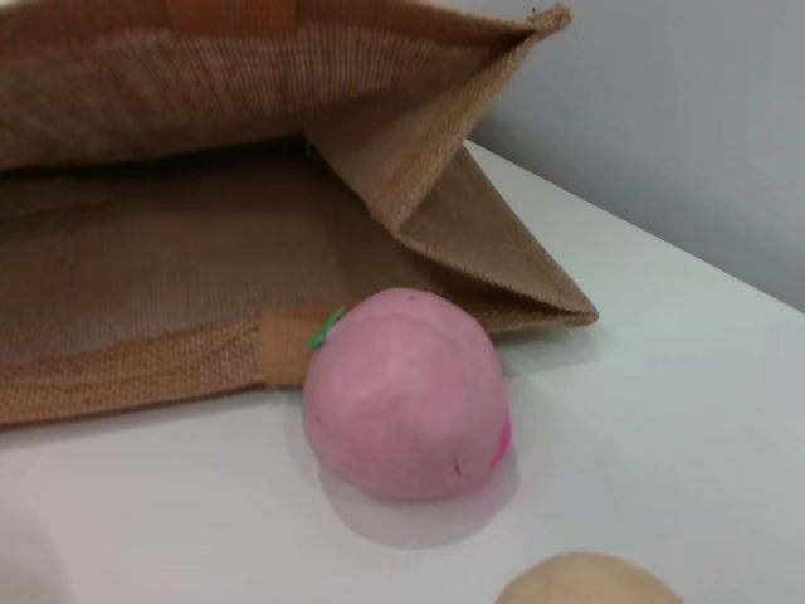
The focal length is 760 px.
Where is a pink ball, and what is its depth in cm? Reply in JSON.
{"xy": [406, 409], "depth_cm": 21.0}
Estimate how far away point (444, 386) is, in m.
0.214
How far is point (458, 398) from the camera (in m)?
0.213
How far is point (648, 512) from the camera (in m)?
0.229
